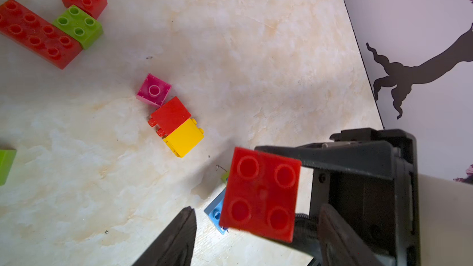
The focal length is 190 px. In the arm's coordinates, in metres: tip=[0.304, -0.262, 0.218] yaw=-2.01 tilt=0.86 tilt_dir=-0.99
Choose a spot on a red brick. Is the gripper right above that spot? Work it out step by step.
Red brick: pixel (260, 193)
Going straight down, the gripper lands at: (255, 217)
Gap right in the picture ~ -0.006 m (measured parallel to the ground, though from here the point appears right of the landing spot)
Gap up in the picture ~ 0.013 m
Picture right, in the arm's axes = (cos(yaw), sin(yaw)) = (cos(-2.01), sin(-2.01)) = (-0.425, -0.905)
Picture up, in the arm's axes = (-sin(yaw), cos(yaw)) = (0.905, -0.425)
Move = gap right * picture right + gap up * picture up = -0.006 * (-0.425, -0.905) + 0.013 * (0.905, -0.425) = (0.014, 0.000) m
Target = tip + move = (0.304, -0.262) + (0.014, 0.000) = (0.318, -0.262) m
Length of the move = sqrt(0.014**2 + 0.000**2) = 0.014 m
Lined up (within 0.02 m)? 0.014 < 0.02, so yes
